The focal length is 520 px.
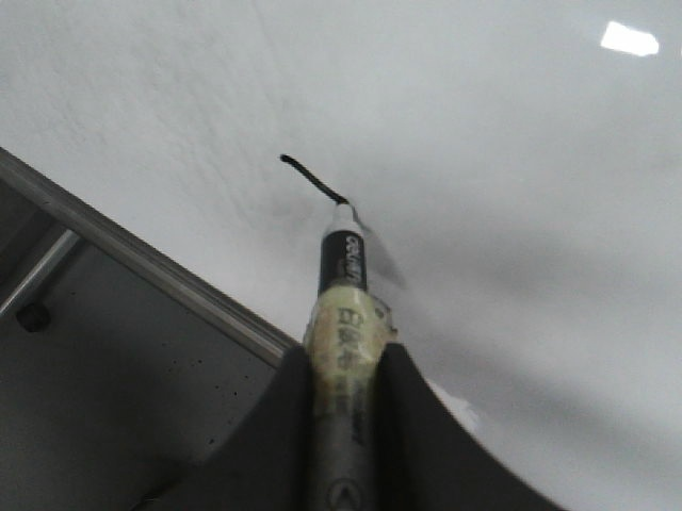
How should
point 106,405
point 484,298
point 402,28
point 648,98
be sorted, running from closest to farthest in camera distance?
1. point 648,98
2. point 402,28
3. point 484,298
4. point 106,405

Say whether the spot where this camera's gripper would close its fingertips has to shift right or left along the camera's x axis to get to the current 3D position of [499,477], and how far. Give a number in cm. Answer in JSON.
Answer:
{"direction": "right", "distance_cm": 1.9}

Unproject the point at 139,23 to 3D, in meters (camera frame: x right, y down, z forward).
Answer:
(-0.079, -0.085, 0.203)

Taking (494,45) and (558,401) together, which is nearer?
(494,45)

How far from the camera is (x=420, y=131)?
0.163 meters

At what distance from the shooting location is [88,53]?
223 millimetres

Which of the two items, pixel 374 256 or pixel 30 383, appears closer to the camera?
pixel 374 256

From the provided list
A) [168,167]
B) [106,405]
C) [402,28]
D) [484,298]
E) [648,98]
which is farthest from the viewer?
[106,405]

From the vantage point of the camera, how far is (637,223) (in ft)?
0.466

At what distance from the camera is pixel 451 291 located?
18.0cm

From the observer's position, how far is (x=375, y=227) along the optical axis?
185 mm

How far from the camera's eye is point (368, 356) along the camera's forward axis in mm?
118

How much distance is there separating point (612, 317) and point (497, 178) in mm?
53

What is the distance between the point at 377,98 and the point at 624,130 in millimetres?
71

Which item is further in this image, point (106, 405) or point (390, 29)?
point (106, 405)

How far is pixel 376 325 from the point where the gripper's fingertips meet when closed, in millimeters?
19

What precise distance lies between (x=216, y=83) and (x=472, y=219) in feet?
0.351

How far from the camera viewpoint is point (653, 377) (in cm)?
15.7

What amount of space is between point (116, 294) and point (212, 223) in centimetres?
91.8

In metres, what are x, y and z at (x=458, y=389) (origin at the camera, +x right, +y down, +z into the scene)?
(0.043, 0.054, 0.196)

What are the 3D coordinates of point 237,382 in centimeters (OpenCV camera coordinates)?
(-19.4, 24.9, 94.2)

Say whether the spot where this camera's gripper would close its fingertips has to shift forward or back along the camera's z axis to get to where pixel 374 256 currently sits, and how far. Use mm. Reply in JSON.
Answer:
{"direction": "forward", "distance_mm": 74}

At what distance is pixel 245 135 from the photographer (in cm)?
19.9

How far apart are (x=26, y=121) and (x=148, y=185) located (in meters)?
0.082

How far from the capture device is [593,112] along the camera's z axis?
0.137 m

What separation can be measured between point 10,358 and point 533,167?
1.262m

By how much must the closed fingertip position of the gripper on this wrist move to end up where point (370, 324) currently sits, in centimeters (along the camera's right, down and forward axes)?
(0.6, -1.2, 1.1)
